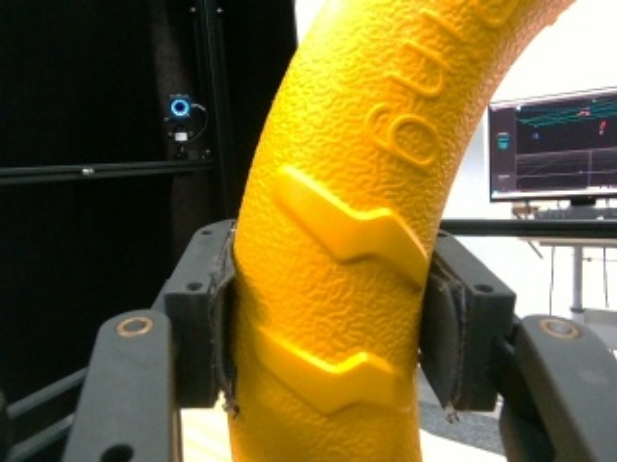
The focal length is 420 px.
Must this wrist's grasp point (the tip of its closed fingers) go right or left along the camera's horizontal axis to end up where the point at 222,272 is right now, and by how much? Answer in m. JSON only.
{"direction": "left", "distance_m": 0.019}

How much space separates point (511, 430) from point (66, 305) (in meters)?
1.246

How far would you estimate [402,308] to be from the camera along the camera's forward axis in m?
0.076

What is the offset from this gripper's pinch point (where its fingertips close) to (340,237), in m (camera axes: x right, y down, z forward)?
(0.003, -0.005, -0.042)

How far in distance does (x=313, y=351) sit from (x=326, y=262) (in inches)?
0.63

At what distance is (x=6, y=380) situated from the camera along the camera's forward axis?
0.979 m

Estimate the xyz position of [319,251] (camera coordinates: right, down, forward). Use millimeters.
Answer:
(2, 3, 72)

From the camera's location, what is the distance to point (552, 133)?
142.4 centimetres

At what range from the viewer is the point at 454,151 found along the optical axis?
0.076m

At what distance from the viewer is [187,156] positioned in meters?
1.362

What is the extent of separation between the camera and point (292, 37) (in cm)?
131.1

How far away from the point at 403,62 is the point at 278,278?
0.137 ft

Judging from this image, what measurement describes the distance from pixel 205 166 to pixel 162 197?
178mm

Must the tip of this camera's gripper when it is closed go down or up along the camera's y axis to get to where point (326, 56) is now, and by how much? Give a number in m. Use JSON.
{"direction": "up", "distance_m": 0.036}

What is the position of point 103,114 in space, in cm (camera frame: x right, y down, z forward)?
(-57.9, -32.9, 114.4)

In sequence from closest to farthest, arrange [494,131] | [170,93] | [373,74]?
[373,74] → [170,93] → [494,131]

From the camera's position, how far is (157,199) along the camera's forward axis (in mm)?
1330

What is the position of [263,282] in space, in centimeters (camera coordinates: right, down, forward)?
(-0.8, 0.9, 7.6)

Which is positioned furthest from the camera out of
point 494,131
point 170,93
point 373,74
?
point 494,131

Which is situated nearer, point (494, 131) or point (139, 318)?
point (139, 318)

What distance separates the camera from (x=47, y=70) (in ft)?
3.329

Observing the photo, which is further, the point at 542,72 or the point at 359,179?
the point at 542,72

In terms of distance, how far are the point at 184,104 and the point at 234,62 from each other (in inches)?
9.64

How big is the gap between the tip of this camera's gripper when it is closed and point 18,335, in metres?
1.172

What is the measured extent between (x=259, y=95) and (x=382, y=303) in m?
1.419

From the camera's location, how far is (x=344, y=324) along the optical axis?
73mm

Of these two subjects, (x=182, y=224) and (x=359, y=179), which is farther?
(x=182, y=224)
